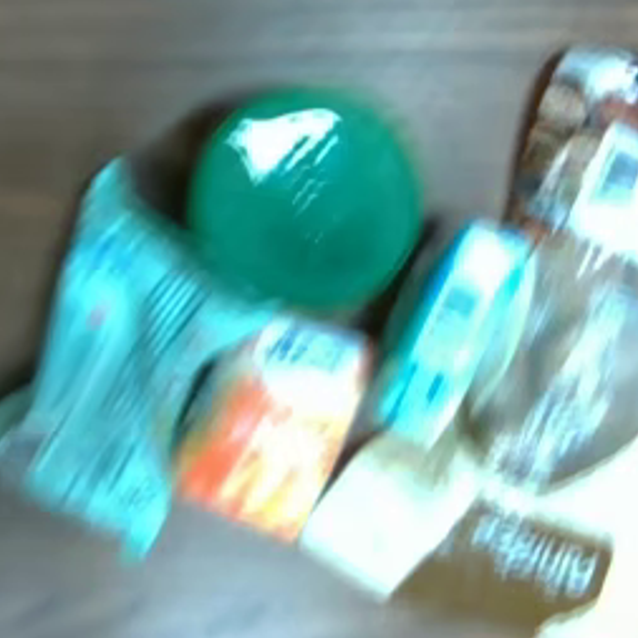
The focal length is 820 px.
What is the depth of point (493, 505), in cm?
30.3
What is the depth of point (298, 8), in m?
0.304
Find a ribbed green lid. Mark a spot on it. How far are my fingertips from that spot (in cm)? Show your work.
Where the fingertips would meet: pixel (286, 531), depth ≈ 9.5 cm
Ribbed green lid: pixel (306, 190), depth ≈ 22.9 cm
Ahead = object depth − fingertip depth = 22.9 − 9.5 = 13.4 cm
Right of the fingertips ≈ 0.4 cm
Down from the fingertips ≈ -4.8 cm
Straight-line distance = √(ahead² + right² + down²) = √(13.4² + 0.4² + (-4.8)²) = 14.2 cm
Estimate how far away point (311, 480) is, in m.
0.300
